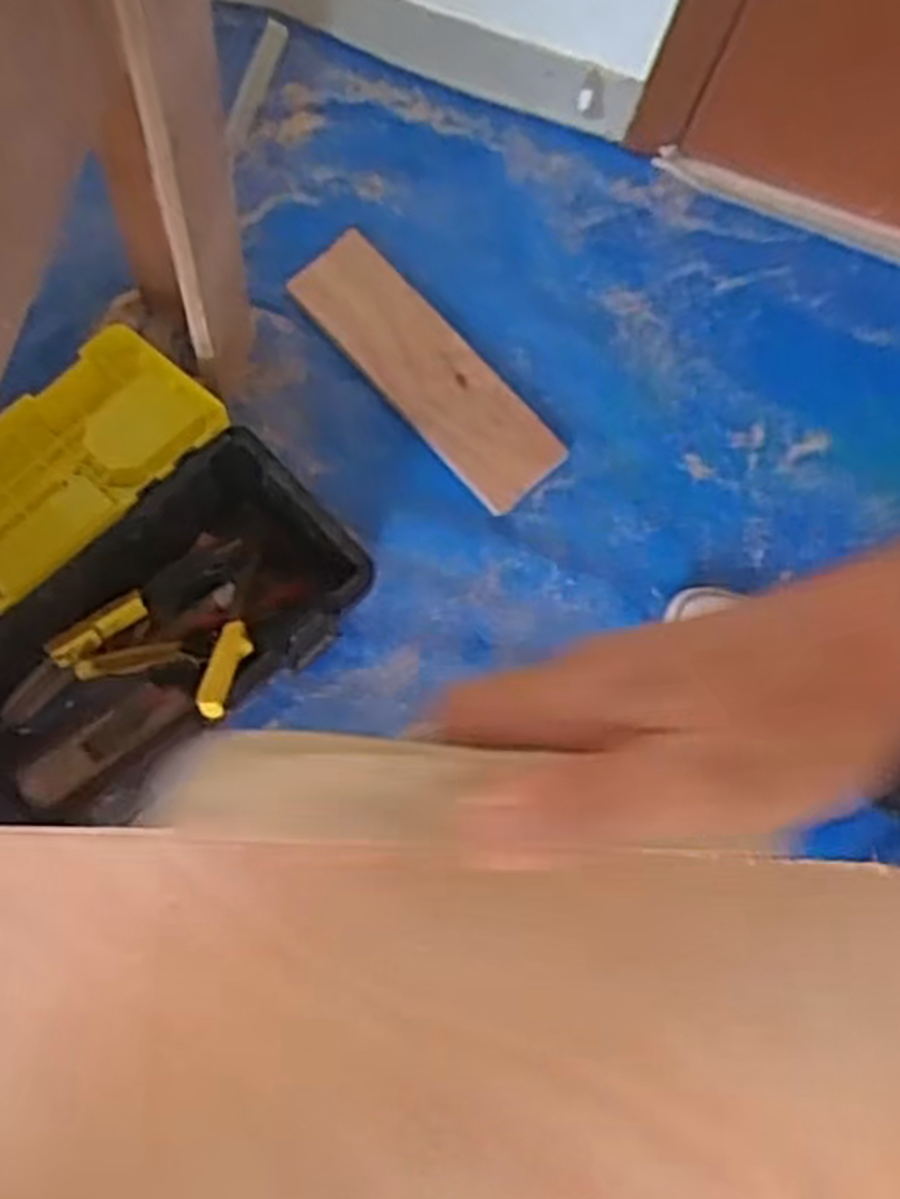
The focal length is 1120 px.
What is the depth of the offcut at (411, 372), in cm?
120.9
